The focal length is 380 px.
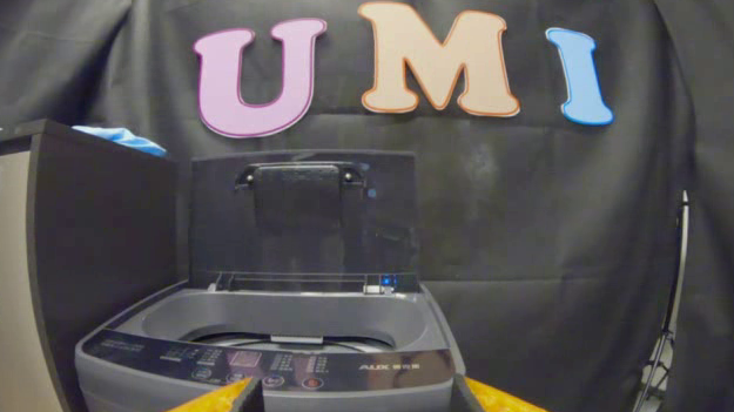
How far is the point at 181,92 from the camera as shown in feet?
2.601

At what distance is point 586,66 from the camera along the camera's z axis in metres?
0.816

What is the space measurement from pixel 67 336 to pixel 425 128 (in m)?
0.742

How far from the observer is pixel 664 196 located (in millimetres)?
804

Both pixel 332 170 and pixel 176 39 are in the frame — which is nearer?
pixel 332 170

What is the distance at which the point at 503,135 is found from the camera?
0.789 meters

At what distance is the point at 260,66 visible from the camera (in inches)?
31.04

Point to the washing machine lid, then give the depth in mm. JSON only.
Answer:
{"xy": [303, 218], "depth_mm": 638}

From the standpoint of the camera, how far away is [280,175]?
2.087 feet

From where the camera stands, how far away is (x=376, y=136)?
77.8 cm

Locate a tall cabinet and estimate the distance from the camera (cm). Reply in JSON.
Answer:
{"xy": [40, 277], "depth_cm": 28.2}

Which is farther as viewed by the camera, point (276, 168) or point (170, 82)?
point (170, 82)

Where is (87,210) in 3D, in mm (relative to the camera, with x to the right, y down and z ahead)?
(-342, -1, 383)

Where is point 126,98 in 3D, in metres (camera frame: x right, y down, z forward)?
(-0.618, -0.333, 0.821)

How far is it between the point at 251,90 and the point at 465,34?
503mm

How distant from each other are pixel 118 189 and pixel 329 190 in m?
0.336

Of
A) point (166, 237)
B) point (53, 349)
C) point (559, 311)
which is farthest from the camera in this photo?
point (559, 311)

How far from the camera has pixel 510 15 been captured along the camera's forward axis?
0.818 m

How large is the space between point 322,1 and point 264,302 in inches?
30.10
